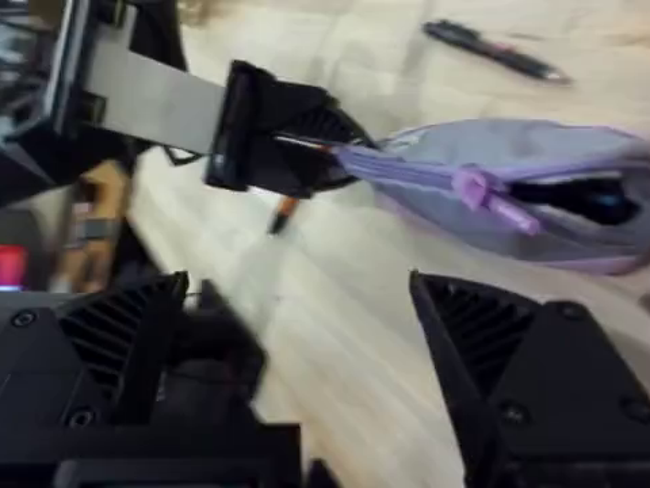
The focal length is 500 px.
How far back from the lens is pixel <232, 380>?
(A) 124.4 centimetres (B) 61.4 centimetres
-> B
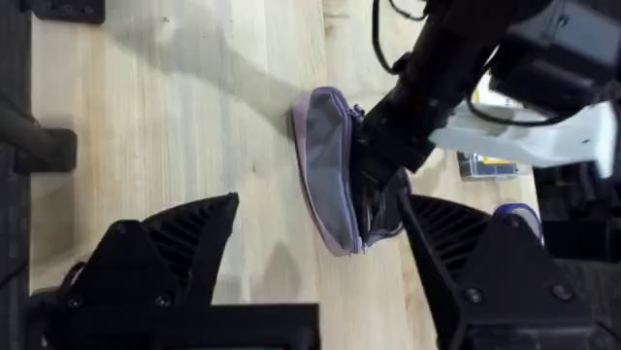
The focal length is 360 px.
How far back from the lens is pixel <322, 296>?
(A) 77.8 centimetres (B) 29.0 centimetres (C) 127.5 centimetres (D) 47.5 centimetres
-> D
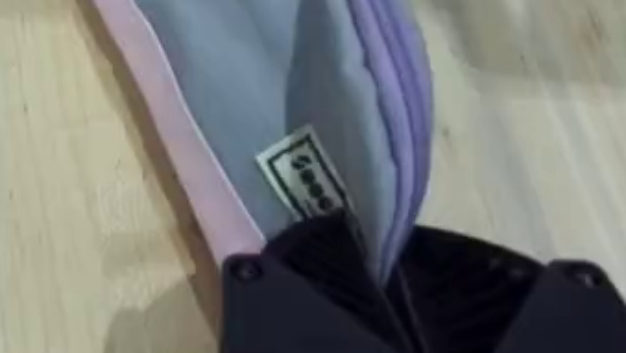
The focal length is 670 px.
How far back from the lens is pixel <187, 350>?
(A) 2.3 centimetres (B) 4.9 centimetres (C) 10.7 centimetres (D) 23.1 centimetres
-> D
